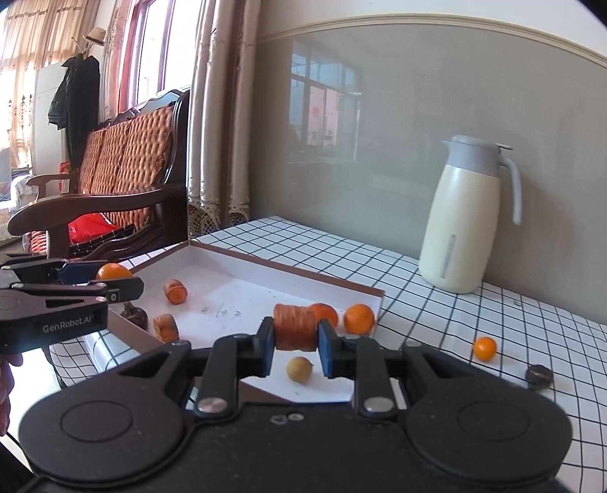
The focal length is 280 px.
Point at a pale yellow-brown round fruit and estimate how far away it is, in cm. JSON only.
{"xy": [300, 367], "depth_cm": 26.0}
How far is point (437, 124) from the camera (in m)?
0.490
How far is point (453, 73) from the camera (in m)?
0.428
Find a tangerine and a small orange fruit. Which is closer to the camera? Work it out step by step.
Tangerine: at (110, 271), depth ~ 19.2 cm
Small orange fruit: at (359, 319), depth ~ 32.6 cm
Compare the depths: 19.2 < 32.6
Answer: tangerine
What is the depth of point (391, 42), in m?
0.480
